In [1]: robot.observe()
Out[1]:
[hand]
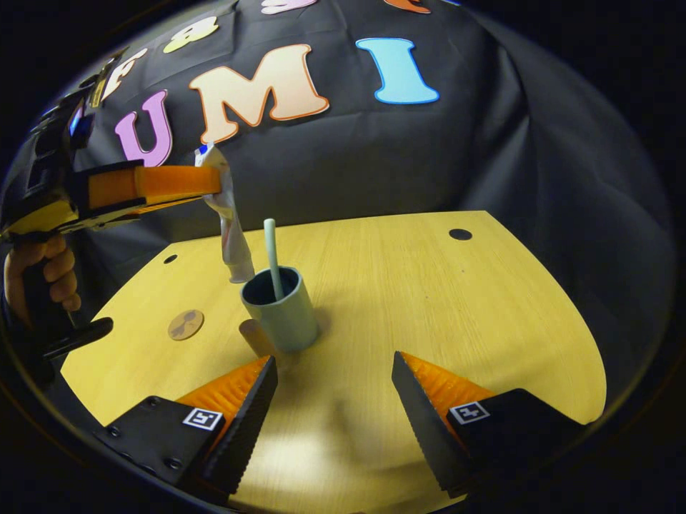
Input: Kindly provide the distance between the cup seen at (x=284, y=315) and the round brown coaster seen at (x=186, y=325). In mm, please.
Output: 243 mm
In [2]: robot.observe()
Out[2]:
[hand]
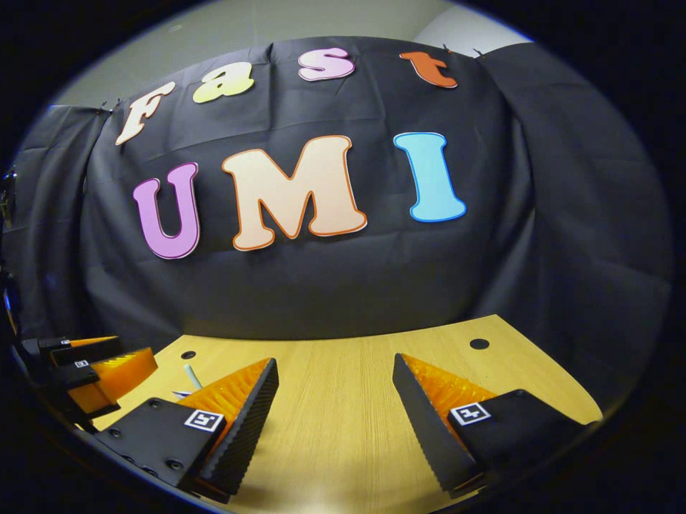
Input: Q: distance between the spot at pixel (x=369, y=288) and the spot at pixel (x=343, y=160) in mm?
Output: 381 mm
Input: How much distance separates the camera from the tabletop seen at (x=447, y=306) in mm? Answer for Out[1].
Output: 286 mm
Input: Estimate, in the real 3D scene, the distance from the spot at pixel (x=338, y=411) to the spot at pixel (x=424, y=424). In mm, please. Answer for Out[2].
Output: 344 mm
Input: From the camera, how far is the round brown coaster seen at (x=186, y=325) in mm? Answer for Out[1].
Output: 317 mm
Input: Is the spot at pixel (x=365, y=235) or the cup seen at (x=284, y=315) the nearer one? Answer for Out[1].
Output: the cup seen at (x=284, y=315)
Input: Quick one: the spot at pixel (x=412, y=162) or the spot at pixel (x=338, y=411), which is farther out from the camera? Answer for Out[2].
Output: the spot at pixel (x=412, y=162)
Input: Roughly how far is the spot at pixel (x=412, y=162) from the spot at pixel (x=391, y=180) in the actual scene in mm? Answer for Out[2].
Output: 86 mm
